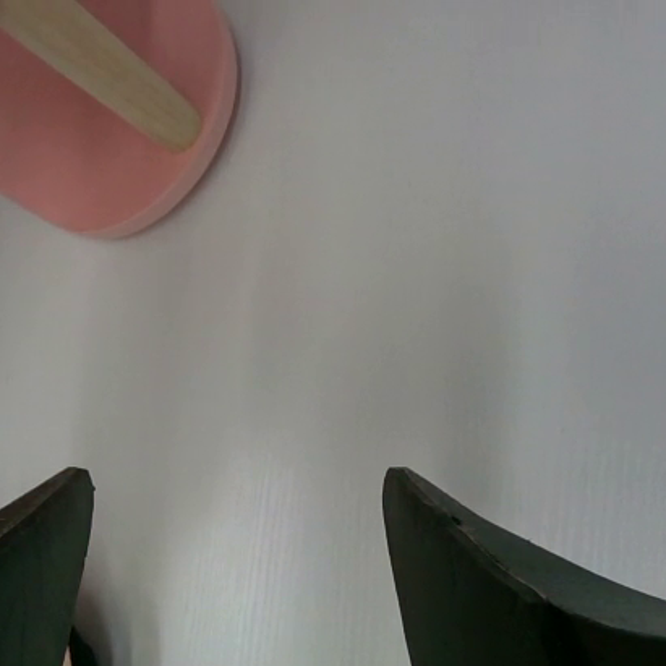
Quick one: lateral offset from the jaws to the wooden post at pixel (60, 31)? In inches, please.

Left: 3.2 in.

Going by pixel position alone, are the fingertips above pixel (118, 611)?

Yes.

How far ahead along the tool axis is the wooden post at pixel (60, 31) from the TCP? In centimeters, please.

Roughly 22.8 cm.

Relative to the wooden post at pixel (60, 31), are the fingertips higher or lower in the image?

Lower.

